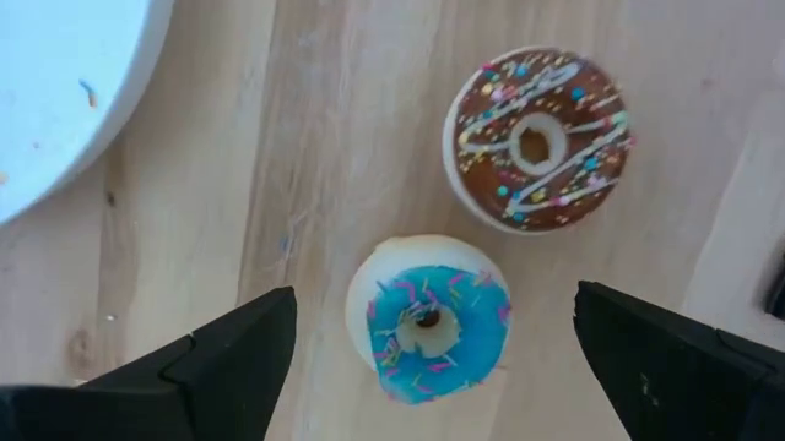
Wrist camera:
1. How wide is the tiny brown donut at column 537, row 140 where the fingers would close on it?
47 millimeters.
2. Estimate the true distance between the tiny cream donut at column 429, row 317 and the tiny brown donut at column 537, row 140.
56 millimeters.
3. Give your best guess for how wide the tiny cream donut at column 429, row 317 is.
48 millimeters.
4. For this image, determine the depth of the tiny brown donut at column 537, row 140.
101 millimeters.
